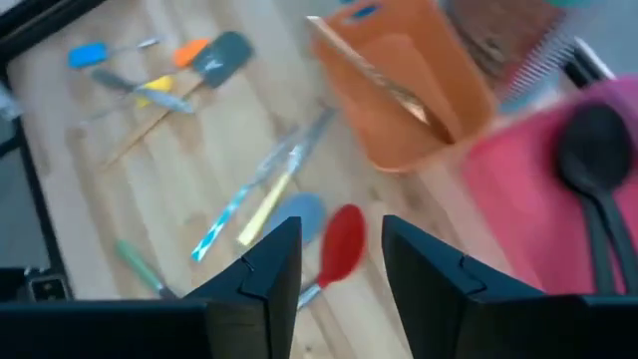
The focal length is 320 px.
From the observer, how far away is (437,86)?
0.415 m

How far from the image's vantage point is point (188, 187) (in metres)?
0.461

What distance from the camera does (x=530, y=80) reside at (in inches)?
13.81

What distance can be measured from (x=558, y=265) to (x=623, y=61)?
0.253 metres

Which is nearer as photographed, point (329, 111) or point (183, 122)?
point (329, 111)

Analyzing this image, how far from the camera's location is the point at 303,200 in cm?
41.0

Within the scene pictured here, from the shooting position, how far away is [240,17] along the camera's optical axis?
49.6cm

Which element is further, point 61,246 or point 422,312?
point 61,246

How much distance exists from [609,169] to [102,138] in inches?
26.54

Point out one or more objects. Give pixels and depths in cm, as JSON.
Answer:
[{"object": "black spoon", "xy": [588, 150], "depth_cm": 35.9}]

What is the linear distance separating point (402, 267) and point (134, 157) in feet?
1.639

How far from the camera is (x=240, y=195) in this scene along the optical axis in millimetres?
442

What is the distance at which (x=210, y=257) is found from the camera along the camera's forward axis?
0.436m

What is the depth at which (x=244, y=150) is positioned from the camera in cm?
45.6

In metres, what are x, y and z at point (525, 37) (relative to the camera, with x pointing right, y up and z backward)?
(0.182, 0.123, -0.281)

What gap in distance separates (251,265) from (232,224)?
384 millimetres

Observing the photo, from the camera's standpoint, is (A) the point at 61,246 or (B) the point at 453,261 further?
(A) the point at 61,246

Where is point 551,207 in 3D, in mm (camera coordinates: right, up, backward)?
(270, -35, -372)
